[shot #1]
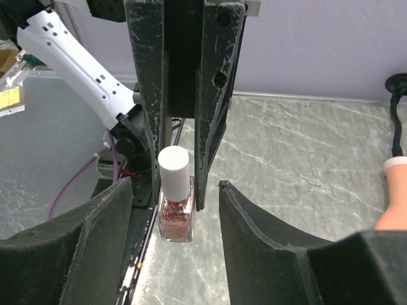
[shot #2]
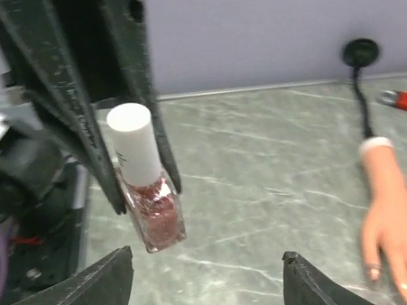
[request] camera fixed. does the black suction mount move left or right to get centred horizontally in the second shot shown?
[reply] left
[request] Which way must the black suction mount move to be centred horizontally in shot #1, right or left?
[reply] left
